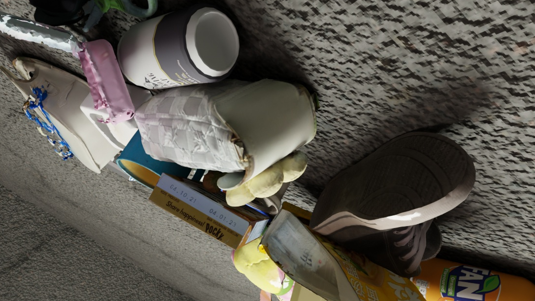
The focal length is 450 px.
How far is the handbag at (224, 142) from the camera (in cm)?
45.2
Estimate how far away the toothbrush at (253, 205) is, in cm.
70.3
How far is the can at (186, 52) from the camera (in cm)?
41.1
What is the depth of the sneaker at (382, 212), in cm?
44.0
